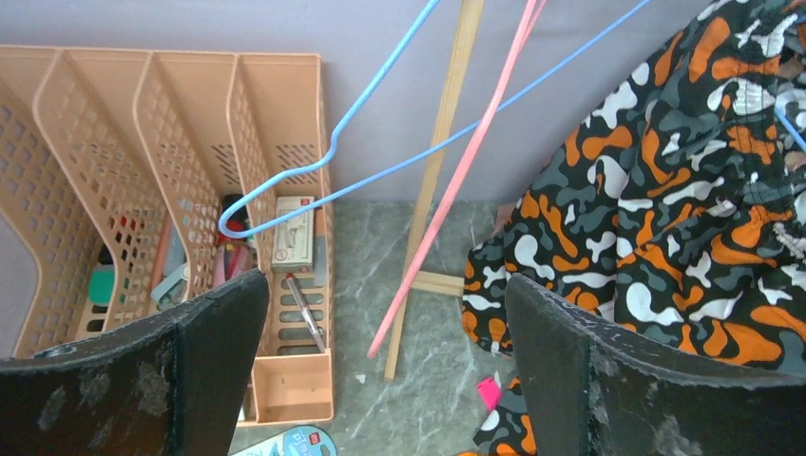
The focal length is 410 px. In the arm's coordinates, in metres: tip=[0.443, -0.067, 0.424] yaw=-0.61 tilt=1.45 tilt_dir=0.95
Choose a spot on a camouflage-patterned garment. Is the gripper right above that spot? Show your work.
Camouflage-patterned garment: pixel (653, 230)
Where the gripper would land: (362, 423)
Gap right in the image: about 0.285 m
Gap up in the image: about 0.160 m
Image right, in the arm's axes = (cos(yaw), sin(yaw)) = (cos(-0.61), sin(-0.61)) = (0.820, -0.573)
Image up, in the arm's axes = (-sin(yaw), cos(yaw)) = (0.573, 0.820)
Move = gap right * image right + gap up * image up = 0.285 * (0.820, -0.573) + 0.160 * (0.573, 0.820) = (0.325, -0.032) m
Target = tip + move = (0.443, -0.067) + (0.325, -0.032) = (0.768, -0.099) m
Length of the move = sqrt(0.325^2 + (-0.032)^2) = 0.327 m
Lined up (within 0.02 m)? 0.327 >= 0.02, so no
